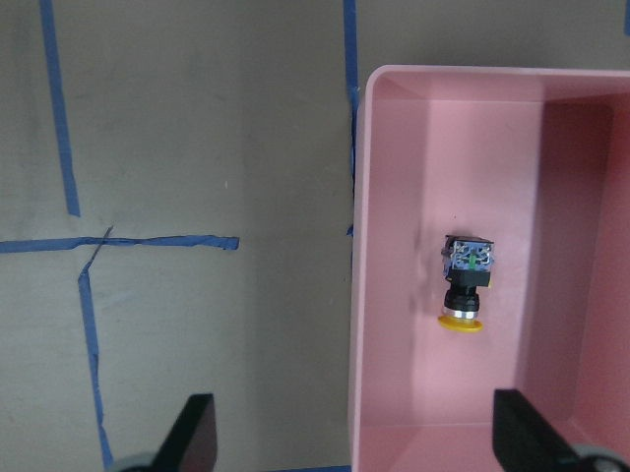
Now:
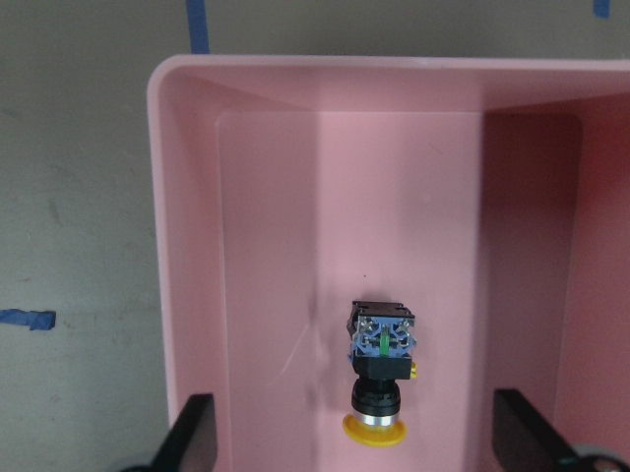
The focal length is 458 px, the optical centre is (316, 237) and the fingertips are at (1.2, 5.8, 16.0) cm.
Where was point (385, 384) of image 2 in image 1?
[471, 289]
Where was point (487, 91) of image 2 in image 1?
[548, 87]
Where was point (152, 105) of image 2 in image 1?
[369, 97]
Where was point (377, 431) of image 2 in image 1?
[463, 322]
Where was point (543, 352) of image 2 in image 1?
[579, 277]
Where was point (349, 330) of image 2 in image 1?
[444, 254]
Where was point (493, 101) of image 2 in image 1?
[551, 94]
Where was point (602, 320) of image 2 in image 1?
[623, 250]
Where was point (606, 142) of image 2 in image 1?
[628, 125]
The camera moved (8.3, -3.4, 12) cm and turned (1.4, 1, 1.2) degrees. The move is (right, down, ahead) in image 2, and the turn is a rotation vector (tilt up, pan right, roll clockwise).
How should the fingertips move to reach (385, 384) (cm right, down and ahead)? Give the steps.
Same point in image 1: (471, 289)
Lens distortion: small
Corrected for the turn = (471, 289) rotated by (-1.4, -1, -1.2) degrees = (464, 297)
Disparity in y = 297 - 384 = -87 px
Pixels from centre = 297 - 237 = 60 px
Depth = (focal length × move down - pixels from centre × move ahead) / disparity = (458 × (-3.4) - 60 × 12) / (-87) = (-1557.2 - 720) / (-87) = -2277.2 / (-87) = 26.2 cm
Right of the camera = (x - centre x) × depth / focal length = (385 - 316) × 26.2 / 458 = 3.9 cm
Down from the camera = (y - centre y) × depth / focal length = (384 - 237) × 26.2 / 458 = 8.4 cm
From the fingertips = (right, down, depth) - fingertips = (3.9, 8.4, 26.2) - (1.2, 5.8, 16.0) = (2.7, 2.6, 10.2) cm
Would the fingertips close on that exact spot? no
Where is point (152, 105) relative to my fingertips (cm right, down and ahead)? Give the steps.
Same point in image 1: (369, 97)
Lens distortion: small
Corrected for the turn = (369, 97) rotated by (-1.4, -1, -1.2) degrees = (358, 108)
Disparity in x = 358 - 152 = 206 px
Pixels from centre = 358 - 316 = 42 px
Depth = (focal length × move right - pixels from centre × move ahead) / disparity = (458 × 8.3 - 42 × 12) / 206 = (3801.4 - 504) / 206 = 3297.4 / 206 = 16.0 cm
Right of the camera = (x - centre x) × depth / focal length = (152 - 316) × 16.0 / 458 = -5.7 cm
Down from the camera = (y - centre y) × depth / focal length = (105 - 237) × 16.0 / 458 = -4.6 cm
From the fingertips = (right, down, depth) - fingertips = (-5.7, -4.6, 16.0) - (1.2, 5.8, 16.0) = (-6.9, -10.4, 0.0) cm
Would the fingertips close on that exact spot? no
